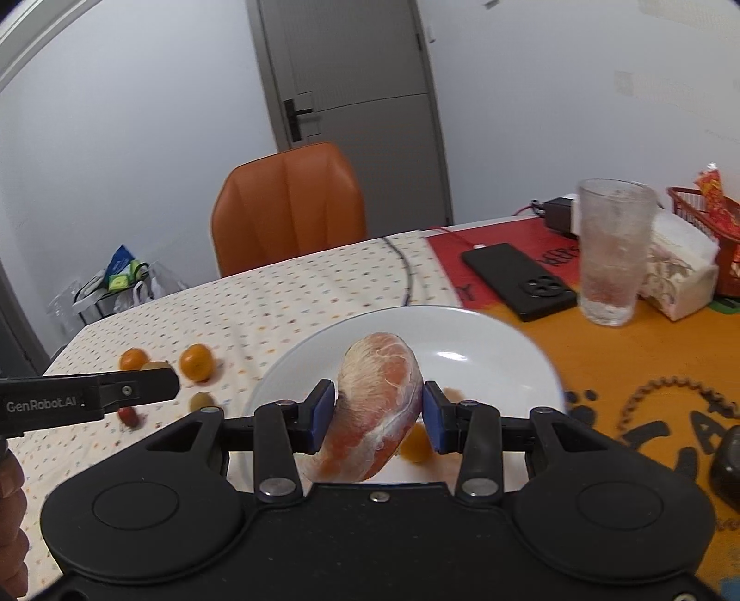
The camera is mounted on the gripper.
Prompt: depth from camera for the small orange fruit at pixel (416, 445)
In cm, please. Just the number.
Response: 19.8

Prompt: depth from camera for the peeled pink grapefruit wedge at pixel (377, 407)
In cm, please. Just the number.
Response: 12.2

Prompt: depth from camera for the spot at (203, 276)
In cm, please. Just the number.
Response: 194.0

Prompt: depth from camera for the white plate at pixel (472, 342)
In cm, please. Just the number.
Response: 26.1

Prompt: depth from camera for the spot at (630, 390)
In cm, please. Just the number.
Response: 21.1

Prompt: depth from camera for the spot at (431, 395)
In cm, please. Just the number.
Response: 12.2

